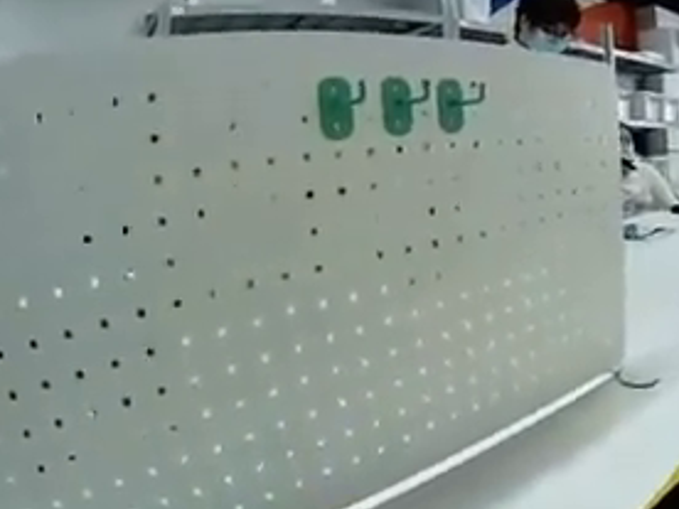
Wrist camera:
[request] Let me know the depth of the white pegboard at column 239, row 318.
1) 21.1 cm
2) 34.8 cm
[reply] 2)
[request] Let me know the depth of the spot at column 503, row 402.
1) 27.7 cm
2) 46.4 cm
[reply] 2)
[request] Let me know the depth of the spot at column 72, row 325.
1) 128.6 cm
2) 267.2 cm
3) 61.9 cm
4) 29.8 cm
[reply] 4)
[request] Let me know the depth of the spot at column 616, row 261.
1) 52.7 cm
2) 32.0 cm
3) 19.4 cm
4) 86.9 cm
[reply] 1)
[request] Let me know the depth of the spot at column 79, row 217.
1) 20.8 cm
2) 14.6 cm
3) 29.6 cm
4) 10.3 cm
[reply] 3)
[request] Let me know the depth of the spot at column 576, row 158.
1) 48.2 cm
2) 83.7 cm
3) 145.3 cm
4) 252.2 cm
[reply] 1)
